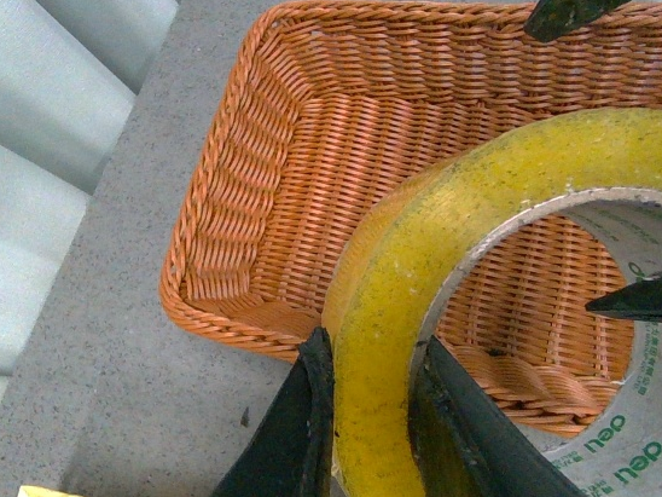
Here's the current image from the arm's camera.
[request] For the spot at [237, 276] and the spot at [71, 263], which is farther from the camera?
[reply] It would be the spot at [71, 263].
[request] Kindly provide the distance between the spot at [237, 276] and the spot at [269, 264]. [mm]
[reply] It's about 25 mm.
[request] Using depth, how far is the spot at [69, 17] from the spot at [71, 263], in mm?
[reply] Somewhere around 203 mm.
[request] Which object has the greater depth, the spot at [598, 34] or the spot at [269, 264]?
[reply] The spot at [269, 264], it's more distant.
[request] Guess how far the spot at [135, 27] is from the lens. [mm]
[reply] Roughly 457 mm.
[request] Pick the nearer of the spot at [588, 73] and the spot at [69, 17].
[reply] Should be the spot at [588, 73].
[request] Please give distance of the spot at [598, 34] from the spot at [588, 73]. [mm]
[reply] Just about 24 mm.
